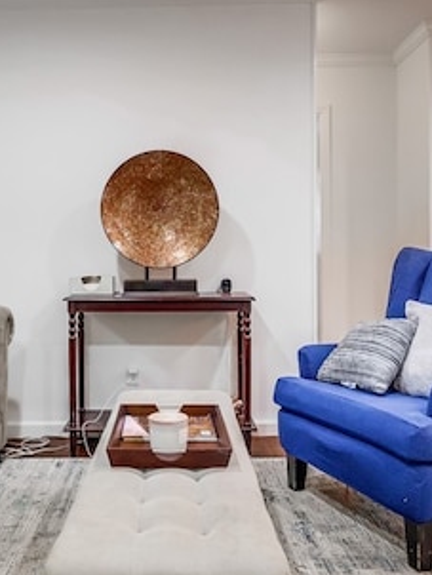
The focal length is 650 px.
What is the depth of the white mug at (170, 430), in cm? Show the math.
Edge pixels: (168, 408), (168, 458)
Real size ≈ 14.0 cm
Apparent size = 458 - 408 = 50 px
Depth = focal length * real size / apparent size = 650 * 14.0 / 50 = 182.0 cm
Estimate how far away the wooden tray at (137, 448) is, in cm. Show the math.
Edge pixels: (106, 448), (231, 448)
Real size ≈ 34.9 cm
Apparent size = 231 - 106 = 125 px
Depth = focal length * real size / apparent size = 650 * 34.9 / 125 = 181.5 cm
